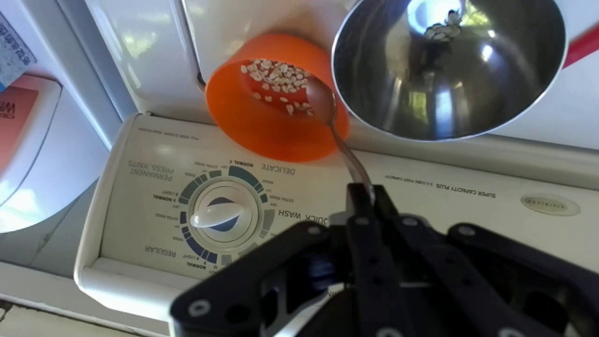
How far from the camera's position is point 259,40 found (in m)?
0.27

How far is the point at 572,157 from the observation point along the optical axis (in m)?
0.30

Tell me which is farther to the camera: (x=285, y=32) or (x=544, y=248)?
(x=544, y=248)

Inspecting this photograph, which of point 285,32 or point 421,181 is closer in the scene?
point 285,32

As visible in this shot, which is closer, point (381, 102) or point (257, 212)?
point (381, 102)

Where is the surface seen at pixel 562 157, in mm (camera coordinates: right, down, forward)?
(225, -10, 298)

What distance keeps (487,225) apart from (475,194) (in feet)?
0.09

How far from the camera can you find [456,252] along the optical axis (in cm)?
10.2

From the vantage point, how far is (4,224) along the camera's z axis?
39.2 cm

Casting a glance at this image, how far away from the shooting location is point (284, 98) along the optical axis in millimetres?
316

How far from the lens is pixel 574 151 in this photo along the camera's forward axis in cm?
29.6

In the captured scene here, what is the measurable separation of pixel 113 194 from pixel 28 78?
0.543ft

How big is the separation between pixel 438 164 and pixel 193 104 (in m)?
0.25

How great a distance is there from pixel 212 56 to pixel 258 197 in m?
0.13

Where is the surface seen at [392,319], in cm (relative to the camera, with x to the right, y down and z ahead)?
(1.9, 3.2, 7.3)

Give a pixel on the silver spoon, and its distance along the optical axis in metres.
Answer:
(326,108), 0.296 metres

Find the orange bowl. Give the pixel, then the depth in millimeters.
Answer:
(269, 135), 327 millimeters

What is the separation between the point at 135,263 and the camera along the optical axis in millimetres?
331

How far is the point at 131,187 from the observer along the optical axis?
336mm
